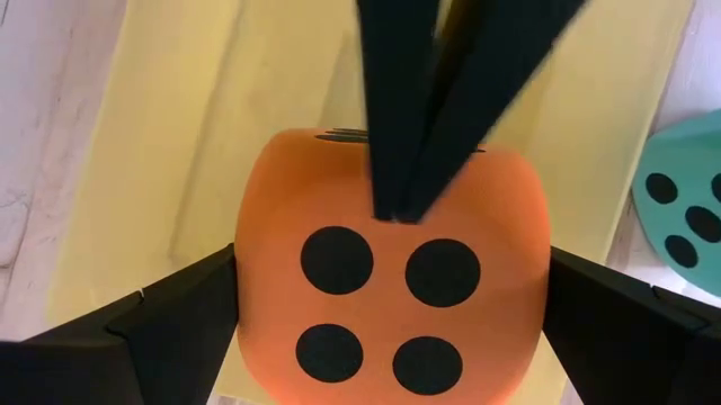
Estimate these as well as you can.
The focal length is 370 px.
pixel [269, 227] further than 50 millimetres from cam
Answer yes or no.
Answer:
yes
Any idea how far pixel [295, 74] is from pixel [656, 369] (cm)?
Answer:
It comes to 17.9 centimetres.
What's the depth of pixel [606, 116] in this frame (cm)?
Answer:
Depth: 19.7 centimetres.
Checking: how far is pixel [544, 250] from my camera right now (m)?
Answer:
It's about 0.091 metres away.
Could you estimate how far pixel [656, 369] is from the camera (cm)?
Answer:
6.5 centimetres or so.
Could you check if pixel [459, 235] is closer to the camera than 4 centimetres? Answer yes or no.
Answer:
no
